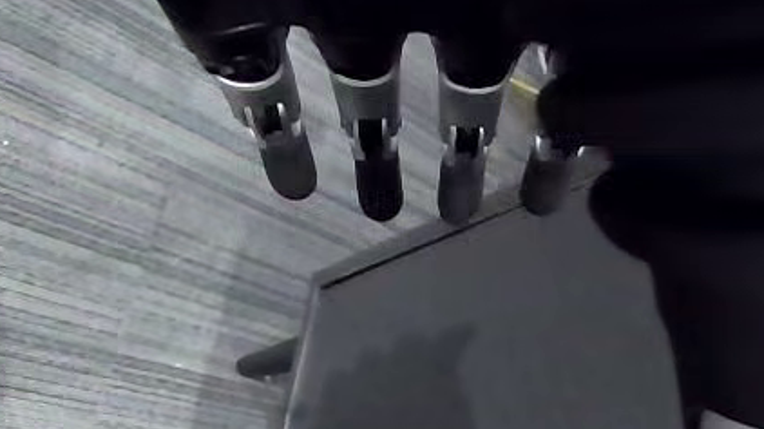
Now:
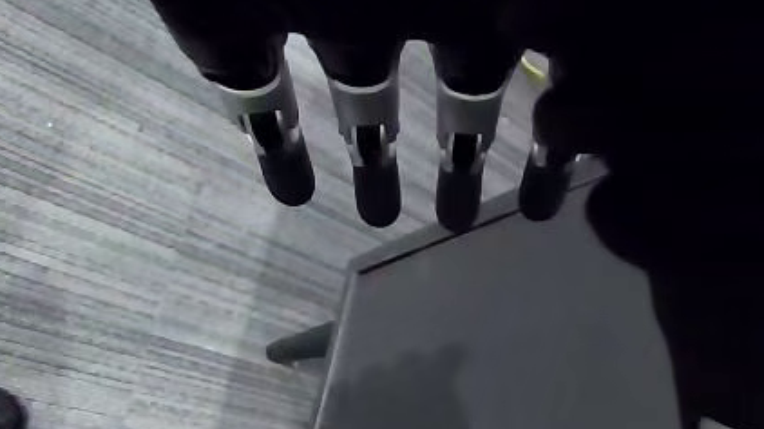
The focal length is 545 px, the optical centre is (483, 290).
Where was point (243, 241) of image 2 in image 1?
[210, 255]
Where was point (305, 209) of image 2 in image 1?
[273, 220]
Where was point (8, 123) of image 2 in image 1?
out of view
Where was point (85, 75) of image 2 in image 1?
[42, 90]
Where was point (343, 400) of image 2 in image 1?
[310, 415]
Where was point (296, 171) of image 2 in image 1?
on the gripper
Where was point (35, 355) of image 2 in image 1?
out of view
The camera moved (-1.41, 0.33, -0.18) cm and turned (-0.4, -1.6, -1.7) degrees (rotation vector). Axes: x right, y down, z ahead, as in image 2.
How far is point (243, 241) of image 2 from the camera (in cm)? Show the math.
Same point in image 1: (210, 255)
Lens distortion: small
With the camera's turn undone = (210, 255) rotated by (0.4, 1.6, 1.7) degrees = (230, 244)
Parallax in x = 230 − 243 = -13 px
Pixels from centre = 230 − 483 = -253 px
Depth = (focal length × move right − pixels from centre × move ahead) / parallax = (545 × (-1.41) − (-253) × (-0.18)) / (-13) = (-768.45 − 45.54) / (-13) = -813.99 / (-13) = 62.6 cm
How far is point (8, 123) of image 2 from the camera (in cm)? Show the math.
Same point in image 1: out of view, so can't triangulate
Depth ≈ 51.4 cm
